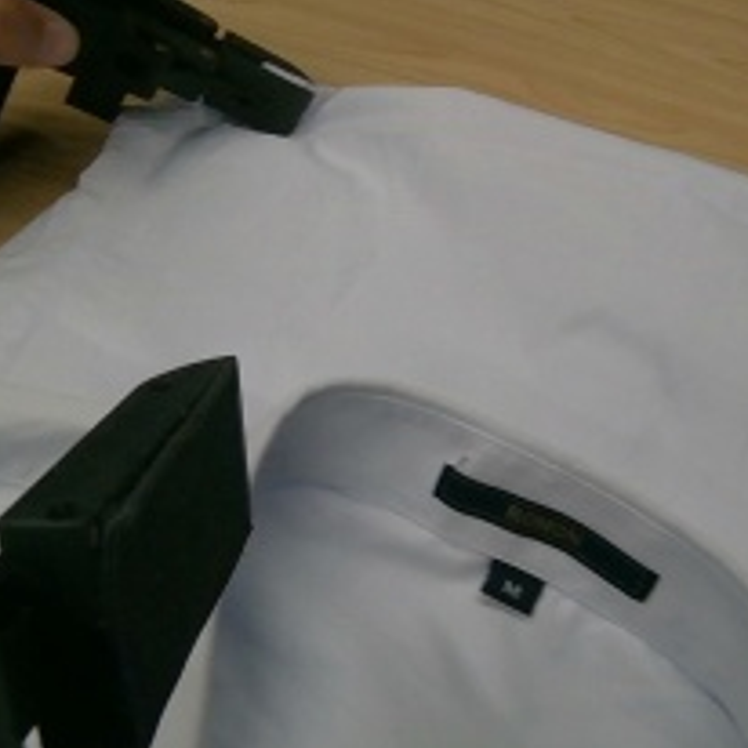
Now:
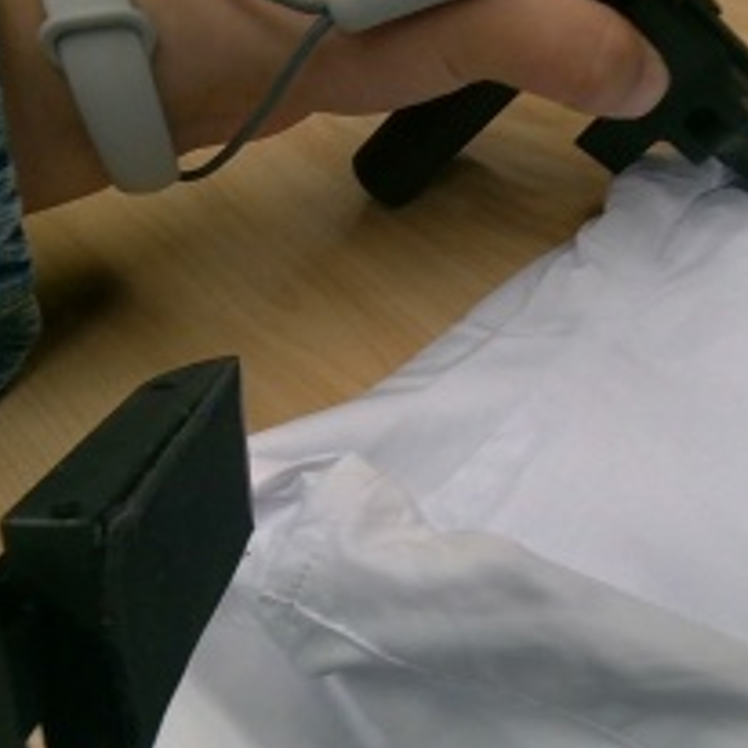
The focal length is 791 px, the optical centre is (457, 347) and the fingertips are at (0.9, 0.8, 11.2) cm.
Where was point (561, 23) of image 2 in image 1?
out of view
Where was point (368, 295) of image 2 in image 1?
out of view
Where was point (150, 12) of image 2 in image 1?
out of view
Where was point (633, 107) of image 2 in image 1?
[49, 57]
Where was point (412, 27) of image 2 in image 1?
out of view
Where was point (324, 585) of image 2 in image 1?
out of view
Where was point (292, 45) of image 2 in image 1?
out of view
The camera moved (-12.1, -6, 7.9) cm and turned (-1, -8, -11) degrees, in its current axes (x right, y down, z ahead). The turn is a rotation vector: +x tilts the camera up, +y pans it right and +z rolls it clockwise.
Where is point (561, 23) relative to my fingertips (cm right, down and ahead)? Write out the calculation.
Match in image 1: out of view, so can't triangulate
Estimated depth ≈ 17.2 cm
Right of the camera = (x - centre x) * depth / focal length = (561 - 457) * 17.2 / 791 = 2.3 cm
Down from the camera = (y - centre y) * depth / focal length = (23 - 347) * 17.2 / 791 = -7.0 cm
From the fingertips = (right, down, depth) - fingertips = (2.3, -7.0, 17.2) - (0.9, 0.8, 11.2) = (1.4, -7.8, 6.0) cm
Between the fingers? no
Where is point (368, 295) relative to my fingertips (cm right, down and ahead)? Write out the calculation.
Match in image 1: out of view, so can't triangulate
Estimated depth ≈ 24.2 cm
Right of the camera = (x - centre x) * depth / focal length = (368 - 457) * 24.2 / 791 = -2.7 cm
Down from the camera = (y - centre y) * depth / focal length = (295 - 347) * 24.2 / 791 = -1.6 cm
From the fingertips = (right, down, depth) - fingertips = (-2.7, -1.6, 24.2) - (0.9, 0.8, 11.2) = (-3.6, -2.4, 13.0) cm
Between the fingers? no
